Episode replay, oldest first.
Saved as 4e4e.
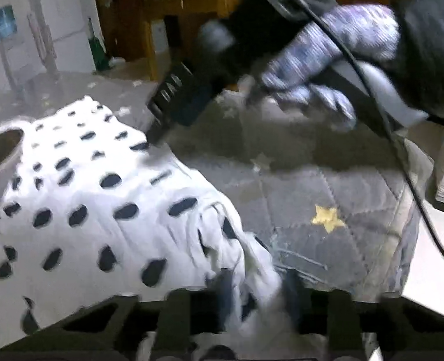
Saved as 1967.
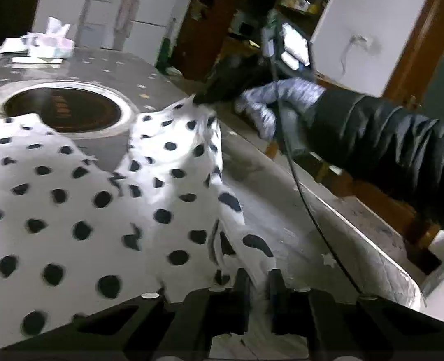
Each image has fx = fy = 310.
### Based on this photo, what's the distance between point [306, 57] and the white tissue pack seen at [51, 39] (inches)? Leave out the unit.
26.3

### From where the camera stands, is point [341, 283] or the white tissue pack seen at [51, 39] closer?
point [341, 283]

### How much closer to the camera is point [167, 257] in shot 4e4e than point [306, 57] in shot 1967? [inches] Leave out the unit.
7.7

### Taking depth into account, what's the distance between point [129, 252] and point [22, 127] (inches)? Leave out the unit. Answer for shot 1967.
11.1

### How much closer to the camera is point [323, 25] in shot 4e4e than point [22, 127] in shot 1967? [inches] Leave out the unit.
8.6

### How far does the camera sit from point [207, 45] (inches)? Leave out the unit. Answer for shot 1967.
146.3

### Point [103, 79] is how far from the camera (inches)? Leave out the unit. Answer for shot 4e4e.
23.3

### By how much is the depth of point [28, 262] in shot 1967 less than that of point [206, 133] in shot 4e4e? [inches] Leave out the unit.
4.3

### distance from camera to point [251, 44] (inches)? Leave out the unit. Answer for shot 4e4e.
6.8

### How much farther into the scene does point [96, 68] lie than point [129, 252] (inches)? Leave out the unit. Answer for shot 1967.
19.9

